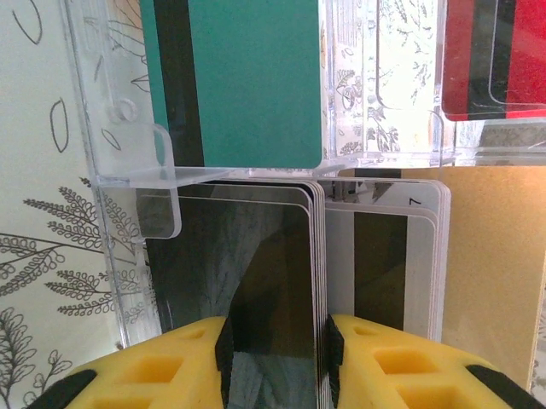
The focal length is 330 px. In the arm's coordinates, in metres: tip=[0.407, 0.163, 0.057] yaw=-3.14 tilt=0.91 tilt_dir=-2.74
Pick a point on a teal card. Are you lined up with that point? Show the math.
Teal card: at (248, 77)
Going straight down, the gripper lands at: (279, 331)
Error right in the image ≈ -0.009 m
Error up in the image ≈ 0.067 m
Image right, in the arm's axes = (cos(yaw), sin(yaw)) = (cos(-3.14), sin(-3.14)) = (-1.000, -0.002)
Image up, in the arm's axes = (-sin(yaw), cos(yaw)) = (0.002, -1.000)
Move = error right × image right + error up × image up = -0.009 × (-1.000, -0.002) + 0.067 × (0.002, -1.000) = (0.009, -0.067) m
New position = tip + move = (0.407, 0.163) + (0.009, -0.067) = (0.416, 0.096) m
Distance to move = √(0.009² + (-0.067)²) = 0.068 m
Lined up (within 0.02 m)? 0.068 ≥ 0.02, so no
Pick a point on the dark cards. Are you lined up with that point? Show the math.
Dark cards: at (240, 256)
Going straight down, the gripper lands at: (279, 331)
Error right in the image ≈ -0.008 m
Error up in the image ≈ 0.022 m
Image right, in the arm's axes = (cos(yaw), sin(yaw)) = (cos(-3.14), sin(-3.14)) = (-1.000, -0.002)
Image up, in the arm's axes = (-sin(yaw), cos(yaw)) = (0.002, -1.000)
Move = error right × image right + error up × image up = -0.008 × (-1.000, -0.002) + 0.022 × (0.002, -1.000) = (0.008, -0.022) m
New position = tip + move = (0.407, 0.163) + (0.008, -0.022) = (0.415, 0.141) m
Distance to move = √(0.008² + (-0.022)²) = 0.023 m
Lined up (within 0.02 m)? 0.023 ≥ 0.02, so no
